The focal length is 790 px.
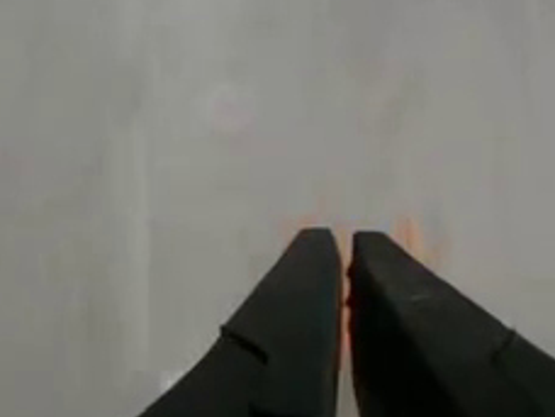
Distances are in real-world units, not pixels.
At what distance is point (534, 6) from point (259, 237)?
7.3 centimetres

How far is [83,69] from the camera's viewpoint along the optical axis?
15.5 cm

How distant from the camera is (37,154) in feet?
0.490

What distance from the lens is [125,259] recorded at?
0.469ft

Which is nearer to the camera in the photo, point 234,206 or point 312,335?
point 312,335

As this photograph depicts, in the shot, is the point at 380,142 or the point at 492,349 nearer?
the point at 492,349

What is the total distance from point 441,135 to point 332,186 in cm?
2.3

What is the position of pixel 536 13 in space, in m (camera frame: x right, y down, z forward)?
(0.052, -0.039, 0.157)

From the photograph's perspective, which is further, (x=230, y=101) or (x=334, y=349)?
(x=230, y=101)

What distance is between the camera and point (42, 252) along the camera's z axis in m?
0.144

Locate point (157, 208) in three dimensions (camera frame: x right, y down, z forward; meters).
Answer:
(-0.022, 0.000, 0.146)

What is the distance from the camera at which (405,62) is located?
15.4 centimetres

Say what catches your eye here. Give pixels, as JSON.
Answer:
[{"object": "orange trinket", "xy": [407, 237]}]

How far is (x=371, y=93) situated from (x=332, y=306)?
7.7 centimetres

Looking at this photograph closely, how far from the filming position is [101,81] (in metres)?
0.154

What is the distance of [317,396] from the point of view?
0.066 metres

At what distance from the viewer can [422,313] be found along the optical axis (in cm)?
8.1

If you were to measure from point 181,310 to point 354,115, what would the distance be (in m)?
0.048
